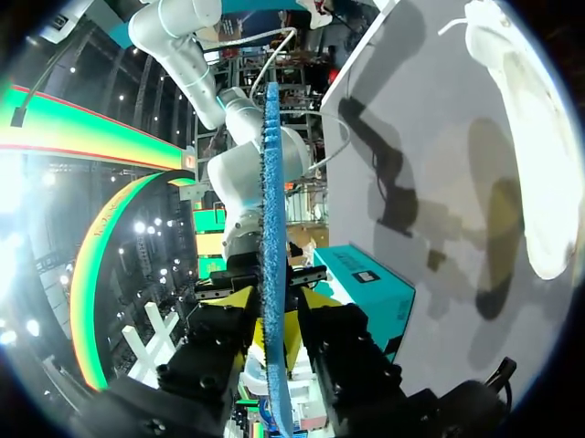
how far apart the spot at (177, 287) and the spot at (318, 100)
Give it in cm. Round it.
730
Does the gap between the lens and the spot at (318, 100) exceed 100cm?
yes
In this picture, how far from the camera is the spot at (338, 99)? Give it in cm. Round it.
61
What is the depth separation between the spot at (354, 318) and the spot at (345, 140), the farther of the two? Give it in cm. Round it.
55
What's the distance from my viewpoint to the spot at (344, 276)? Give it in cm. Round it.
43
